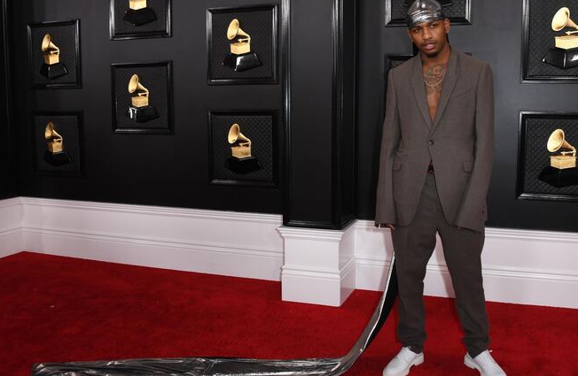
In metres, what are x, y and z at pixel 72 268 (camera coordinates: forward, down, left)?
(4.42, 0.60, 1.60)

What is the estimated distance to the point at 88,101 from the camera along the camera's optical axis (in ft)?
15.0

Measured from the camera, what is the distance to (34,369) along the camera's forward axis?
2643 millimetres

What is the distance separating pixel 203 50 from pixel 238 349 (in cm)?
217

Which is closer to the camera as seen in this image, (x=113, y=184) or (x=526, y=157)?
(x=526, y=157)

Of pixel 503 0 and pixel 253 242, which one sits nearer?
pixel 503 0

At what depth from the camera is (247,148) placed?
4059mm

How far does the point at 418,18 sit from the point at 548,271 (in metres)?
1.94

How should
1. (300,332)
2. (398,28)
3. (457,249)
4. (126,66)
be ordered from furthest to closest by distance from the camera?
(126,66), (398,28), (300,332), (457,249)

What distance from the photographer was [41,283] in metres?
4.04

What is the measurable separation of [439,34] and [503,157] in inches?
55.7

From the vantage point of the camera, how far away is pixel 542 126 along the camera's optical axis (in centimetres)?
343

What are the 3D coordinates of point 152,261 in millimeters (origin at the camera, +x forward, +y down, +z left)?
(4427, 549, 1012)

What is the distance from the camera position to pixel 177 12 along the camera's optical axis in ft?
13.7

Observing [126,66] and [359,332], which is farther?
[126,66]

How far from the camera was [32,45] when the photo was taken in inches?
187

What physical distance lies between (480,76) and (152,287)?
255 cm

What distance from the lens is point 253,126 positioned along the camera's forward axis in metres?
4.04

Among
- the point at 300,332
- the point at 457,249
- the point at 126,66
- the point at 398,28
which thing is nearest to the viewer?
the point at 457,249

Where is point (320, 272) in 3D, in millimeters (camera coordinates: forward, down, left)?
(3549, 508, -190)

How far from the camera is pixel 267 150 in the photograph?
4.02 meters

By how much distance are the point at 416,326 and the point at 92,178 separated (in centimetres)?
301

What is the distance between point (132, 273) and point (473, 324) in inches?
103
